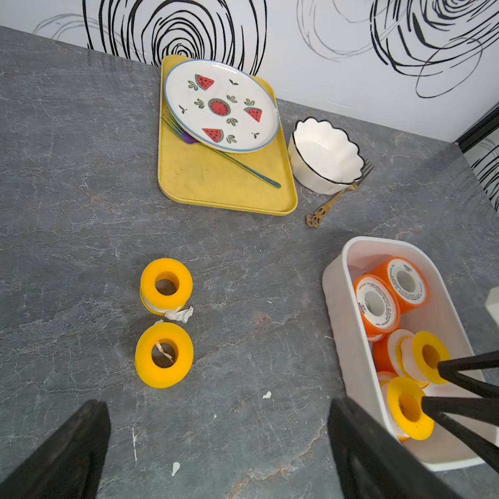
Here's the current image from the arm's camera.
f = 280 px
Left/right offset of the white storage box near (x=345, y=329) with respect to the end effector? Reply in plain English.
6.2 in right, more or less.
Robot, how far forward along the gripper's pointing direction is the white storage box near (x=345, y=329) from your fingertips? Reply in plain English.
Approx. 8.0 in.
